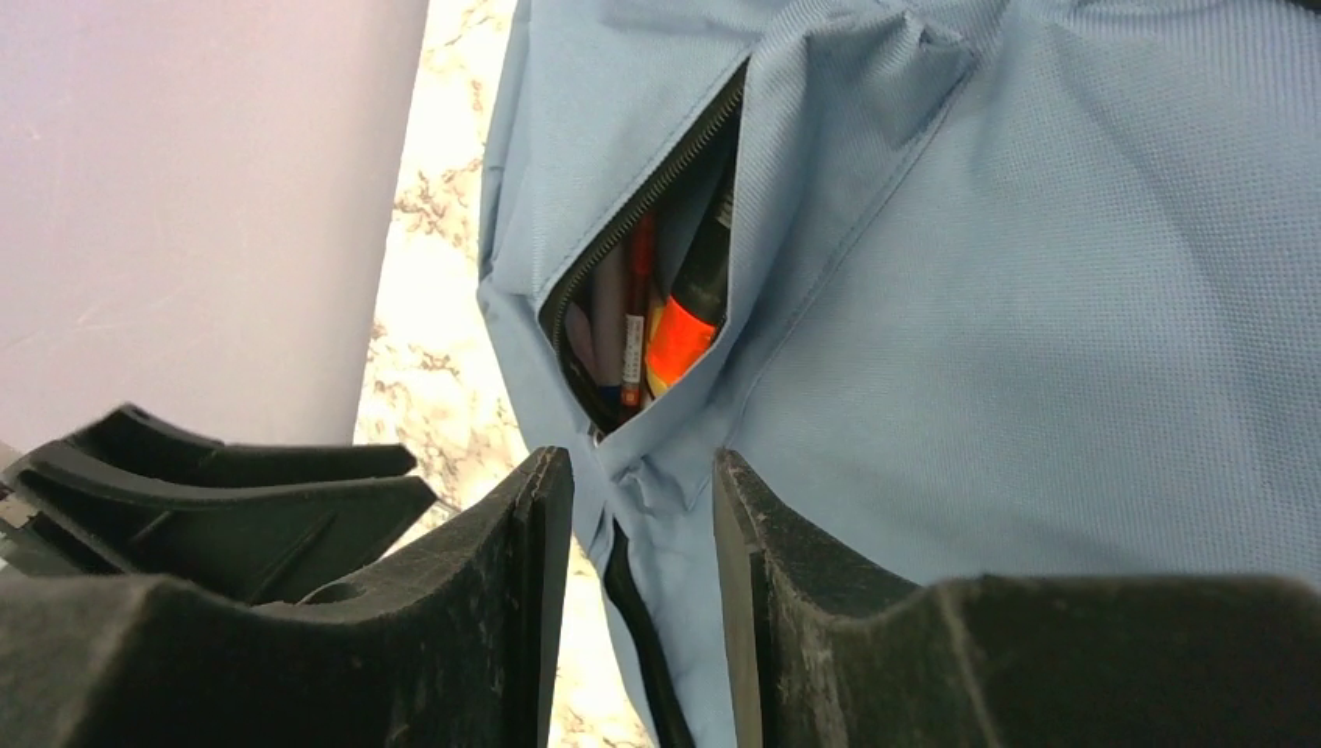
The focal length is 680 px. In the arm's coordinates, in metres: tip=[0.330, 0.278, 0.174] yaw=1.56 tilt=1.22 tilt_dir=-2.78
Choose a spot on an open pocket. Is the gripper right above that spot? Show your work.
Open pocket: at (641, 296)
Spot straight below the gripper: (866, 475)
Gap right in the picture: about -0.084 m
Gap up in the picture: about 0.075 m
Picture right, in the arm's axes = (cos(yaw), sin(yaw)) = (cos(1.56), sin(1.56)) = (0.011, 1.000)
Picture up, in the arm's axes = (-sin(yaw), cos(yaw)) = (-1.000, 0.011)
Move = gap right * picture right + gap up * picture up = -0.084 * (0.011, 1.000) + 0.075 * (-1.000, 0.011) = (-0.076, -0.083) m
Target = tip + move = (0.330, 0.278) + (-0.076, -0.083) = (0.254, 0.195) m
Length of the move = sqrt((-0.076)^2 + (-0.083)^2) = 0.113 m
Lined up (within 0.02 m)? 0.113 >= 0.02, so no
